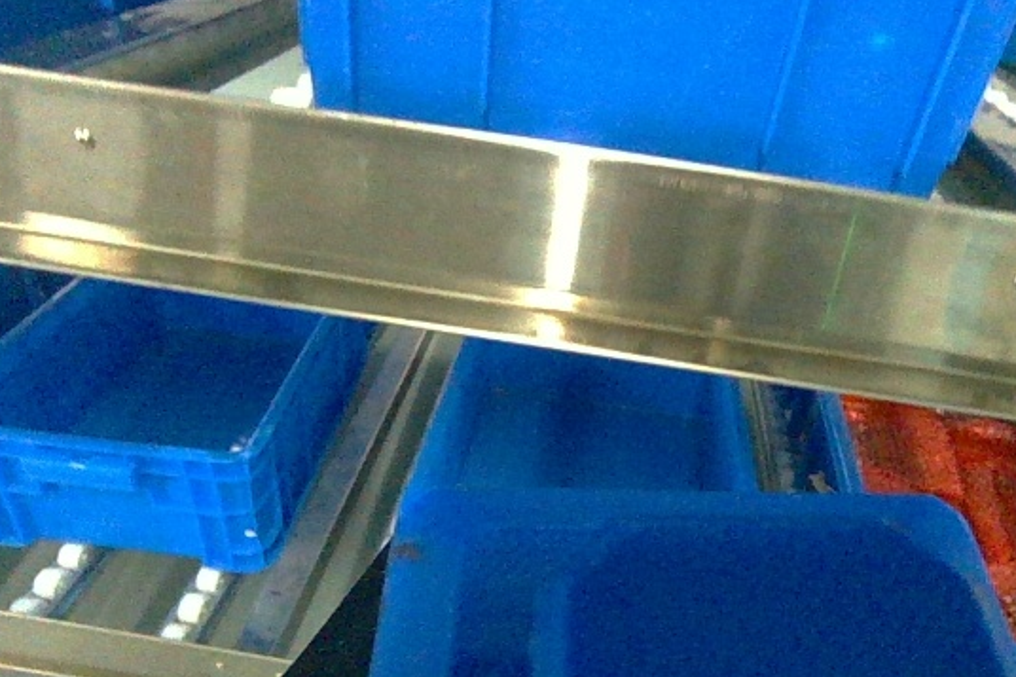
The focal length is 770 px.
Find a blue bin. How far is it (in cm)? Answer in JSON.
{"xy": [802, 27], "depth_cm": 32.2}
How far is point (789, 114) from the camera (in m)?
0.351
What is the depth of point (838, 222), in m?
0.314
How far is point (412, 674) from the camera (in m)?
0.069
